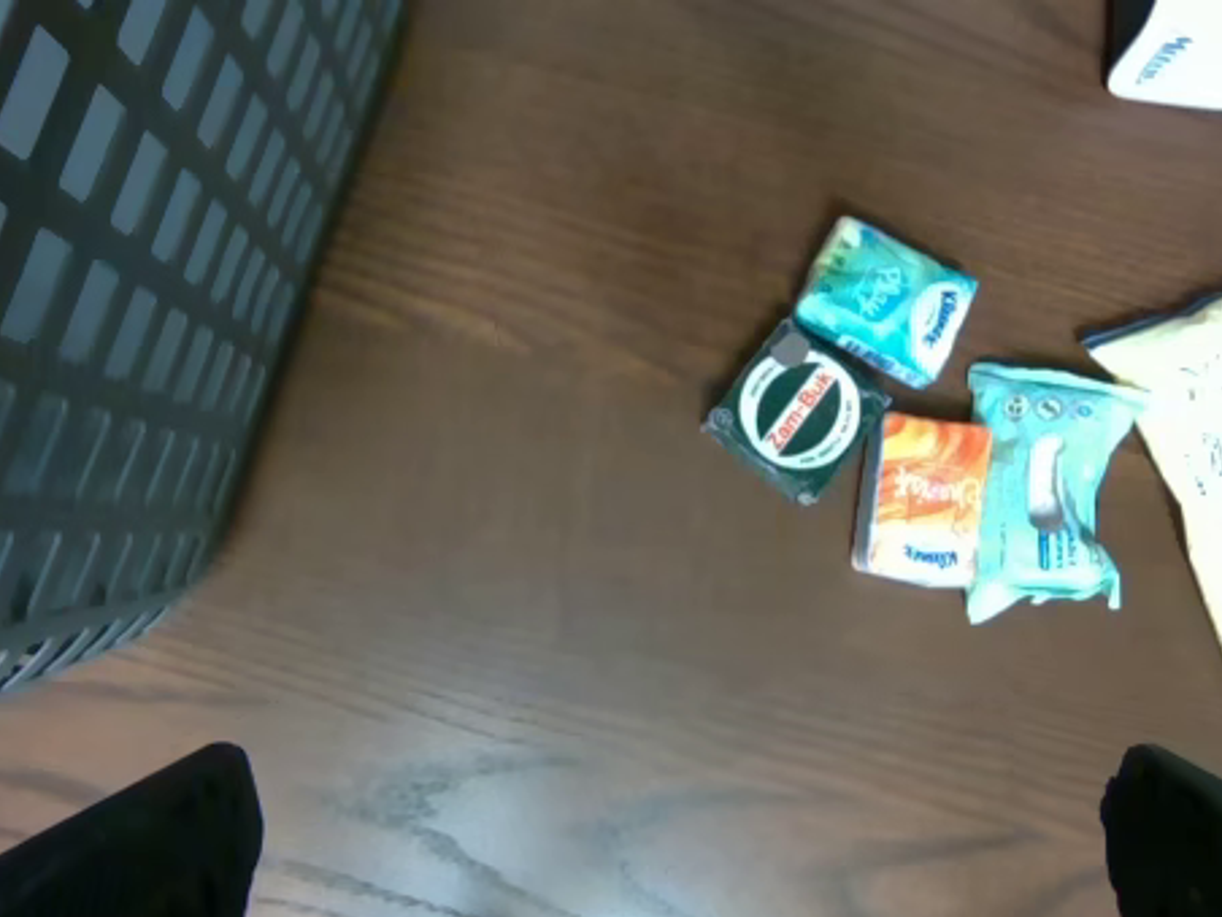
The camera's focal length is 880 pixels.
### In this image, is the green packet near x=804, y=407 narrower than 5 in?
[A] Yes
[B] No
A

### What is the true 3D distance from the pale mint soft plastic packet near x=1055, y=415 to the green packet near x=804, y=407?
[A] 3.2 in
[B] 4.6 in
B

